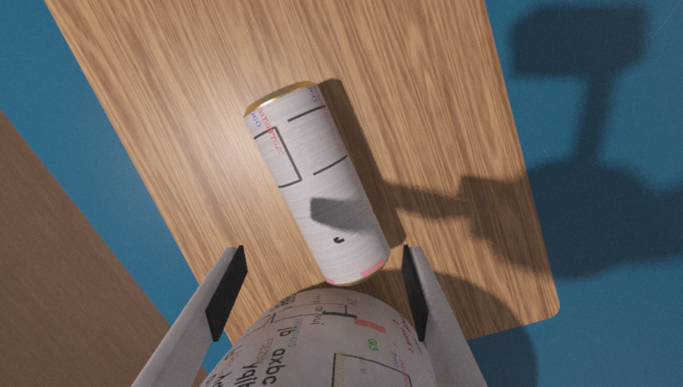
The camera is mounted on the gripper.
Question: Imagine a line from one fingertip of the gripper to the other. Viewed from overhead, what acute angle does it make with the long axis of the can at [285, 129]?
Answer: ~66 deg

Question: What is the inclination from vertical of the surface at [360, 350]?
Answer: ~7 deg

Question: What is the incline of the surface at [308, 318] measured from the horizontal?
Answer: ~80 deg

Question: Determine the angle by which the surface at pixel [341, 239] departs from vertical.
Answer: ~84 deg

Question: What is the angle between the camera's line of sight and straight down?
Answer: ~15 deg

